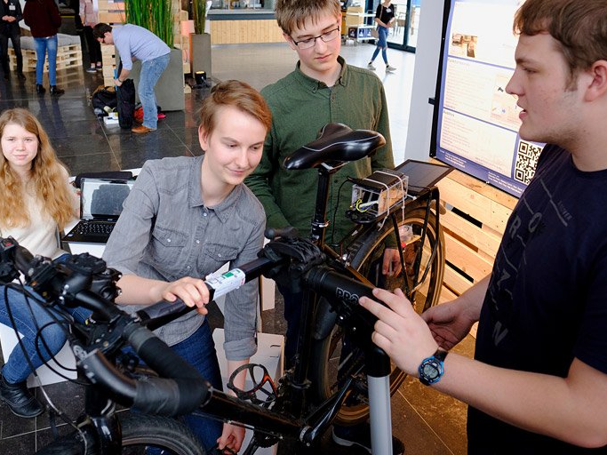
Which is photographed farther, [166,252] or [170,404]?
[166,252]

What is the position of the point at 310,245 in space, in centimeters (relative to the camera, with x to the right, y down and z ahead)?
(2, 5, 148)

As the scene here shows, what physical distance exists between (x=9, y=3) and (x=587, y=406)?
36.7 ft

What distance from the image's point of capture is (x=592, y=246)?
3.53 feet

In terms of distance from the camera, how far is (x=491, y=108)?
2781mm

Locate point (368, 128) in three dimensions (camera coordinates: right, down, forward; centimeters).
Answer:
(27, -41, 236)

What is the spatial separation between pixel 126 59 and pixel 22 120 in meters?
4.67

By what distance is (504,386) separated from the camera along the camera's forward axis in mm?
1121

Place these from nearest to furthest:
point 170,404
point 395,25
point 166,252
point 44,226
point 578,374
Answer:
1. point 170,404
2. point 578,374
3. point 166,252
4. point 44,226
5. point 395,25

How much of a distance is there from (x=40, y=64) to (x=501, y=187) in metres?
8.77

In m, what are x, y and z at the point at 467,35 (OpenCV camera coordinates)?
(0.79, -0.93, 2.82)

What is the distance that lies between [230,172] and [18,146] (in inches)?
59.8

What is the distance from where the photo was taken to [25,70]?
36.3ft

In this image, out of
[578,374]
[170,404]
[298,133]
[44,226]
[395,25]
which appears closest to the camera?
[170,404]

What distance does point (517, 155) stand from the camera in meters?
2.69

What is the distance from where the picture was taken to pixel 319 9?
6.57ft

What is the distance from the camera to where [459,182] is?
10.2 feet

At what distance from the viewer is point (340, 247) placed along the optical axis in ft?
7.67

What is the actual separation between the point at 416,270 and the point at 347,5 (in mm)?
15513

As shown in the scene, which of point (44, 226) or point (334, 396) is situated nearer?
point (334, 396)

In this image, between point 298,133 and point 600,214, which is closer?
point 600,214

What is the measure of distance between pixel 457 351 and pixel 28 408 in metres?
2.28

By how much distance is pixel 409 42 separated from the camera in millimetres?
14804
